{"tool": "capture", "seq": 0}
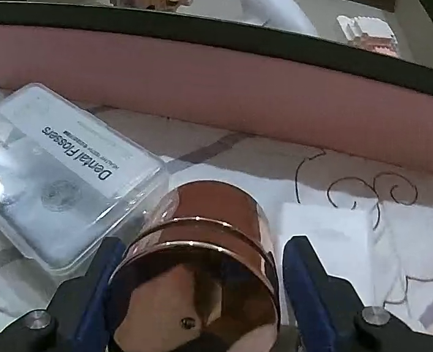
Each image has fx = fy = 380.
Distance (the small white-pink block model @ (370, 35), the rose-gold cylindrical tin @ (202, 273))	19.3 cm
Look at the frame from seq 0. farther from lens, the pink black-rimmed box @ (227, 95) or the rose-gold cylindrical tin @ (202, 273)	the pink black-rimmed box
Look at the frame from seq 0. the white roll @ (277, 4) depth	17.4 cm
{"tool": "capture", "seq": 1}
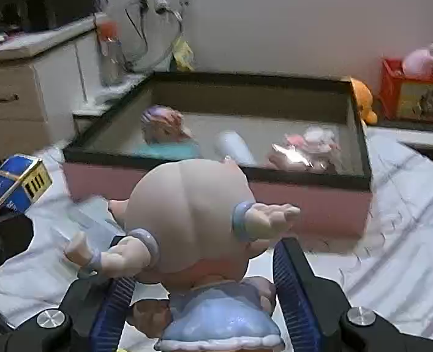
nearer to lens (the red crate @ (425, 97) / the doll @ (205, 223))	the doll
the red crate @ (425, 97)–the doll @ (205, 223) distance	127.8 cm
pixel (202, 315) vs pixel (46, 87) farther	pixel (46, 87)
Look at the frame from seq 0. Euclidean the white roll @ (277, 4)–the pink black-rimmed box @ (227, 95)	5.4 cm
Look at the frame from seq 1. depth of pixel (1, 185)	14.8 cm
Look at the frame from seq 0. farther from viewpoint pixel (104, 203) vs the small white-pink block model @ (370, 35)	the small white-pink block model @ (370, 35)
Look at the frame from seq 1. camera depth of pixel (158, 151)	36.9 cm
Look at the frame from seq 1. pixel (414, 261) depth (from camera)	26.5 cm
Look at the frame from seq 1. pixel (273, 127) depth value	47.4 cm
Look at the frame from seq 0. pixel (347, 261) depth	12.7 cm
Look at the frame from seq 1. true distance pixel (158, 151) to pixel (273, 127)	17.2 cm
